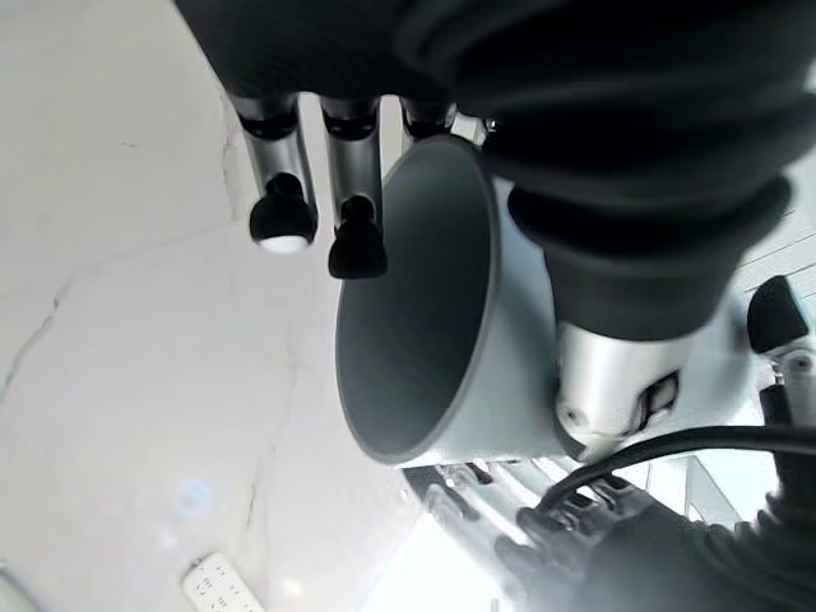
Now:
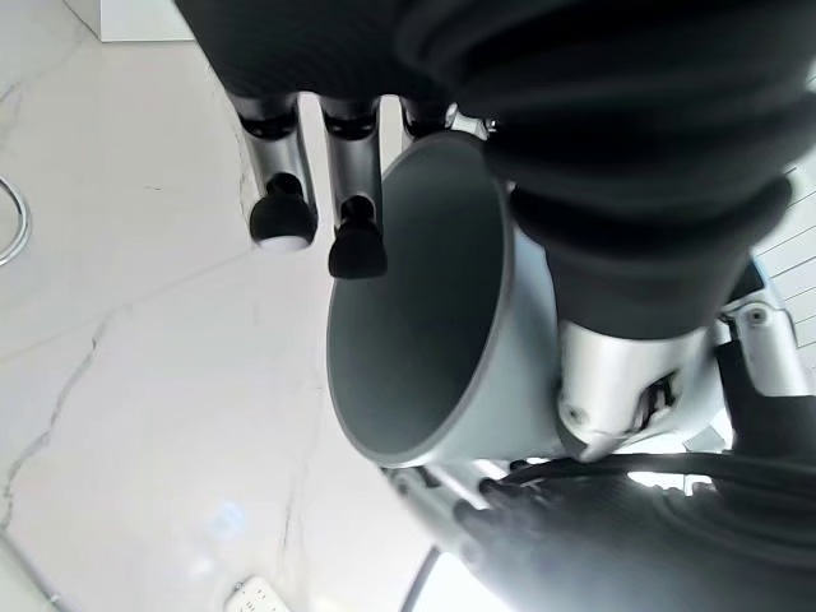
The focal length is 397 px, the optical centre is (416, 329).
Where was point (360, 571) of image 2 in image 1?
[325, 553]
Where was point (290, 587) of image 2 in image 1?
[252, 566]
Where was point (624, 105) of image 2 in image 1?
on the gripper
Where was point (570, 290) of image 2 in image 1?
on the gripper
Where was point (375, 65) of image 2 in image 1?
on the gripper
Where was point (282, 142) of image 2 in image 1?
on the gripper
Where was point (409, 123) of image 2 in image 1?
on the gripper
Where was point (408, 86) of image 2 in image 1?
on the gripper
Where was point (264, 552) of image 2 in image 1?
[227, 530]
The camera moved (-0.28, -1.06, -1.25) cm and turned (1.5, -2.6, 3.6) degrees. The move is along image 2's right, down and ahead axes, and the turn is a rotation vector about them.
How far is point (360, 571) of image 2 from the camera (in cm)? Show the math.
Match in image 1: (325, 553)
Lens distortion: small
With the camera's turn undone = (325, 553) rotated by (-1.5, 2.6, -3.6) degrees = (357, 570)
Parallax in x = 357 - 360 = -3 px, too small to triangulate
Estimated depth ≈ 75.0 cm
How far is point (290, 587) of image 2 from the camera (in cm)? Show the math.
Match in image 1: (252, 566)
Lens distortion: small
With the camera's turn undone = (252, 566) rotated by (-1.5, 2.6, -3.6) degrees = (286, 586)
Parallax in x = 286 - 290 = -4 px, too small to triangulate
Estimated depth ≈ 68.7 cm
